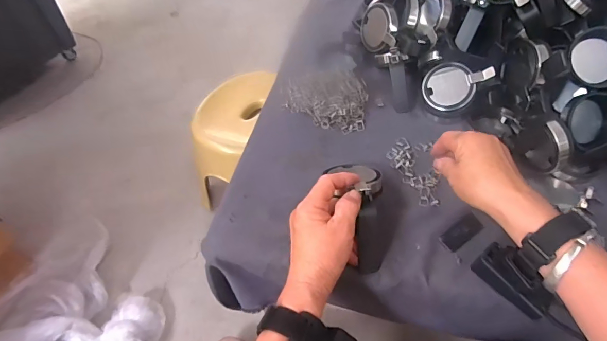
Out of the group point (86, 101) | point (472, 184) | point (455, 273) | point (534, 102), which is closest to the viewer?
point (472, 184)

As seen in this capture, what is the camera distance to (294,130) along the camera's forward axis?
54.2 centimetres

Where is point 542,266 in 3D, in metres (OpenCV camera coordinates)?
(0.203, 0.081, 0.312)

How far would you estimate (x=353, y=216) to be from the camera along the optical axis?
14.54 inches

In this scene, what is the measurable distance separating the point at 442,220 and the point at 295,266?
7.22 inches

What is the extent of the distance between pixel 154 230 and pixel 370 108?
73.0 centimetres

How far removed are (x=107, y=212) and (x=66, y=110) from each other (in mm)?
540

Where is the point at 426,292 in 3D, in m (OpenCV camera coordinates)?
(0.128, 0.126, 0.390)

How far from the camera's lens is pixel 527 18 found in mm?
447

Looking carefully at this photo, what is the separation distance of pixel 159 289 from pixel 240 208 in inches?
23.94

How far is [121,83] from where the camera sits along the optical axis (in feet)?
4.735

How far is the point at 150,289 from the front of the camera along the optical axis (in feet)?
3.119

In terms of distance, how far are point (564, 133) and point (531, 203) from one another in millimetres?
141

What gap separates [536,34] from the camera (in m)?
0.456

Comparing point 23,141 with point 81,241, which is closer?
point 81,241

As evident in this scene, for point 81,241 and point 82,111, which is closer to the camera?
point 81,241

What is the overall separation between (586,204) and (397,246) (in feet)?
0.753

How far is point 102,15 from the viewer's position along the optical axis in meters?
1.773

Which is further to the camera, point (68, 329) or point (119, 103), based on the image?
point (119, 103)

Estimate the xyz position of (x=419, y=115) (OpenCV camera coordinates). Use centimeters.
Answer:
(17.2, -8.1, 55.1)

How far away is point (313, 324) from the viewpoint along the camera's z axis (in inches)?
12.91

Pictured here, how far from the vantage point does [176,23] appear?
1.664 metres

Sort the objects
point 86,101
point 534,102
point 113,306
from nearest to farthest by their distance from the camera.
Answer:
1. point 534,102
2. point 113,306
3. point 86,101
